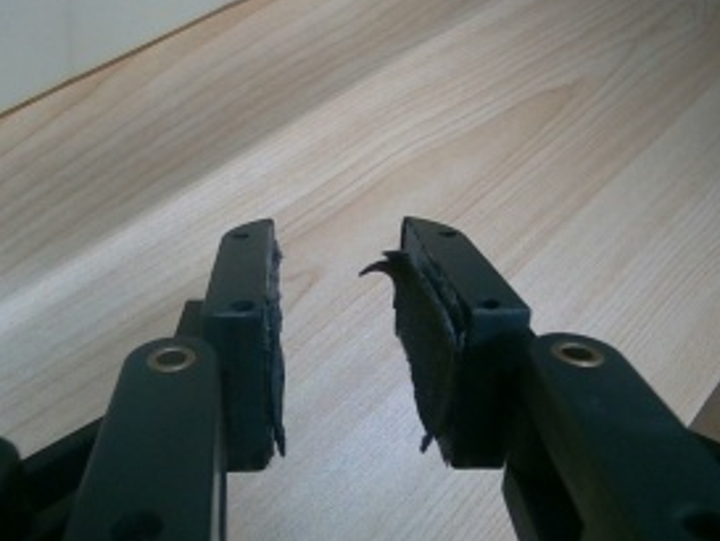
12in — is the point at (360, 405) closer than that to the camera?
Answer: Yes.
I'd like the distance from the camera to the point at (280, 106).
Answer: 7.3in.
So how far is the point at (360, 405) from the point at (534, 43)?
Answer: 6.6in.
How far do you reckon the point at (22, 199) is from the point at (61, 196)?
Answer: 0.4in.
